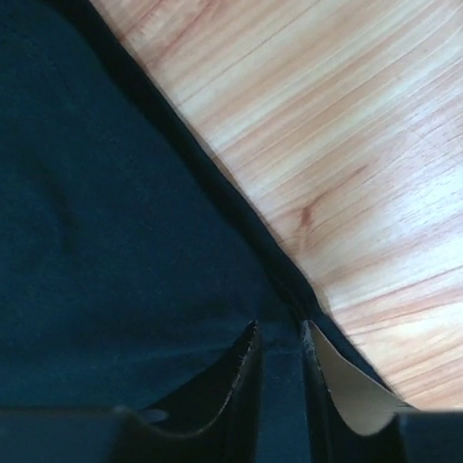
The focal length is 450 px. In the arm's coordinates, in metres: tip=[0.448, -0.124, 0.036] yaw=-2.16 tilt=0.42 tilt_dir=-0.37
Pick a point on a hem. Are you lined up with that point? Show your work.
Hem: at (199, 172)
Spot straight below the gripper: (286, 311)
Error right in the image ≈ -0.028 m
Error up in the image ≈ 0.050 m
Image right, in the arm's axes = (cos(yaw), sin(yaw)) = (cos(-2.16), sin(-2.16)) = (-0.556, -0.831)
Image up, in the arm's axes = (-sin(yaw), cos(yaw)) = (0.831, -0.556)
Move = error right * image right + error up * image up = -0.028 * (-0.556, -0.831) + 0.050 * (0.831, -0.556) = (0.057, -0.005) m
Target = tip + move = (0.448, -0.124) + (0.057, -0.005) = (0.505, -0.129) m
Distance to move = sqrt(0.057^2 + (-0.005)^2) = 0.057 m
Lined up (within 0.02 m)? 0.057 >= 0.02, so no
